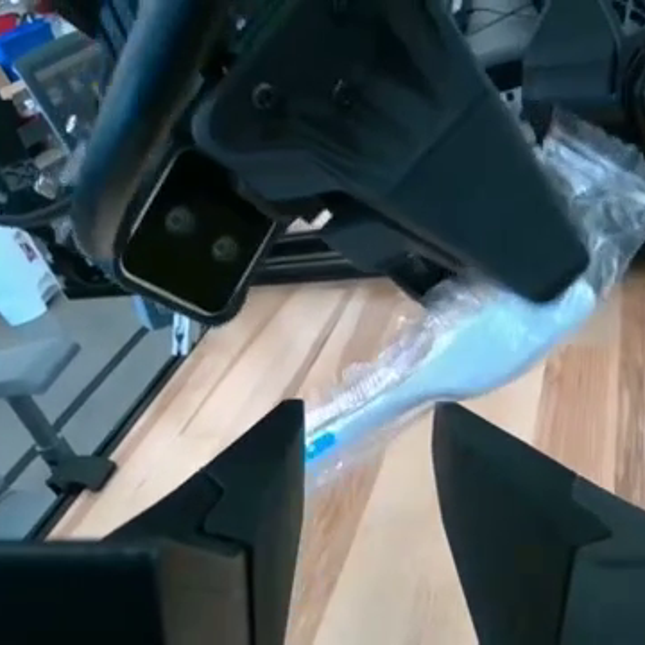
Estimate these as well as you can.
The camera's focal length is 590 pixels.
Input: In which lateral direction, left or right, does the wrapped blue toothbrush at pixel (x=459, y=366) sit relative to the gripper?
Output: Right.
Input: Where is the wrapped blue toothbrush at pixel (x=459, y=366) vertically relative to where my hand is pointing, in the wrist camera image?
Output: 1 cm up.
